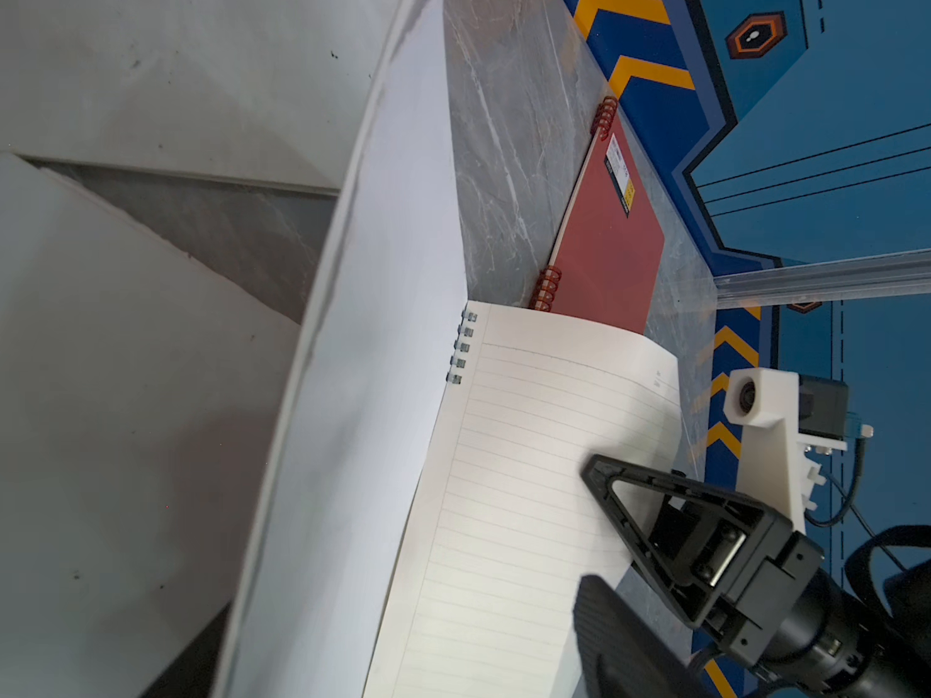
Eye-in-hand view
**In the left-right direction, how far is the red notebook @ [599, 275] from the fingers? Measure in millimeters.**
right by 160

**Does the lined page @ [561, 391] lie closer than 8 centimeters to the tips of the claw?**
No.

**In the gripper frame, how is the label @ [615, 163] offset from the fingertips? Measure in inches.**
right by 7.4, then up by 2.5, then forward by 15.6

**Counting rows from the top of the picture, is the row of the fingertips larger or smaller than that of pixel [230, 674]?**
Smaller.

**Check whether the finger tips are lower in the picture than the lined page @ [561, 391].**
Yes.

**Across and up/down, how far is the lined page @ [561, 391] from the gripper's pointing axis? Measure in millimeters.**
right by 78, then down by 39

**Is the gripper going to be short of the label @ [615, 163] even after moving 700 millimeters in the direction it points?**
No.

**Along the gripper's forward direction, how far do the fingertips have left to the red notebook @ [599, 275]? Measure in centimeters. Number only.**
32.3

